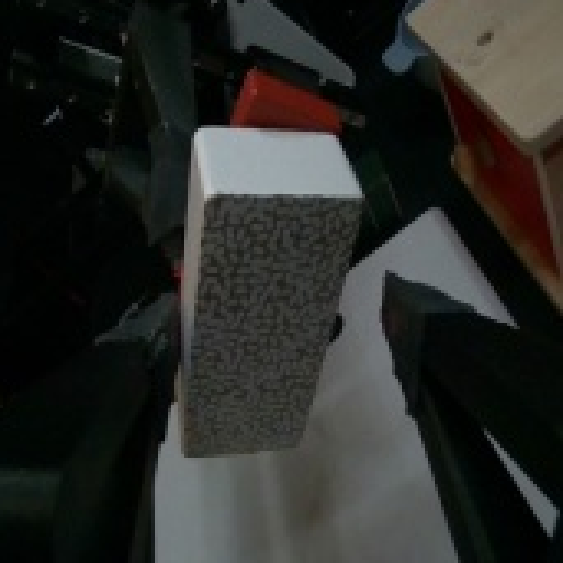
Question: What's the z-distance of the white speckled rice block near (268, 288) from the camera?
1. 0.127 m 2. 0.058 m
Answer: 1

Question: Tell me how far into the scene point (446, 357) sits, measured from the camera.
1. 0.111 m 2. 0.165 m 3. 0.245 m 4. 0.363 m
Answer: 1

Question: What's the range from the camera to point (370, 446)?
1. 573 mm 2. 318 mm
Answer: 2

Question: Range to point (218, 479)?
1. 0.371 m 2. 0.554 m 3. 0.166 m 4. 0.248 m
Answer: 1

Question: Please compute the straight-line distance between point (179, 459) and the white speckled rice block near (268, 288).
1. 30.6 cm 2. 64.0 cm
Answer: 1

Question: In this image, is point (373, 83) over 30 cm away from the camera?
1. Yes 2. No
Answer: 1

